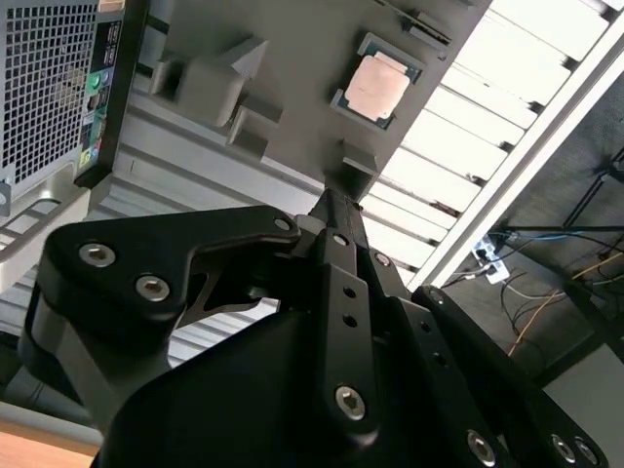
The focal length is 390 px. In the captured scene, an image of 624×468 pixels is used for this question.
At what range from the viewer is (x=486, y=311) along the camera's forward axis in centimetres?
154.3

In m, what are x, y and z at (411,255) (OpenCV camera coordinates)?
(0.111, 0.026, 0.423)

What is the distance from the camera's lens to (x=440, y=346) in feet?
0.293

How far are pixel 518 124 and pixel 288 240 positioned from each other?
0.320 metres

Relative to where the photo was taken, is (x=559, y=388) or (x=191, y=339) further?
(x=559, y=388)

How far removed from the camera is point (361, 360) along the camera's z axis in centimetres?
7.3

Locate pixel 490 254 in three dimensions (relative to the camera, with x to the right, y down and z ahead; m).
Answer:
(0.626, 0.080, 1.334)

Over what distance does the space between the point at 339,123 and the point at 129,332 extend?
1.000 feet

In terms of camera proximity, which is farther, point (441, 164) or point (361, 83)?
point (441, 164)

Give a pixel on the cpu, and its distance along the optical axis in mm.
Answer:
(377, 85), 310 mm

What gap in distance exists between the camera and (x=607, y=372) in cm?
151.4

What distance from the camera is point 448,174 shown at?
371 mm

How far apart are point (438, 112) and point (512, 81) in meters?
0.064

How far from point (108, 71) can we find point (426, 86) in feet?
0.854

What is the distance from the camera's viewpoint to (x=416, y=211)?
394mm

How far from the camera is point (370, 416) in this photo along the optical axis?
62 millimetres

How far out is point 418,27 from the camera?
0.281 m

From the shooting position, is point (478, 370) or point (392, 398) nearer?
point (392, 398)
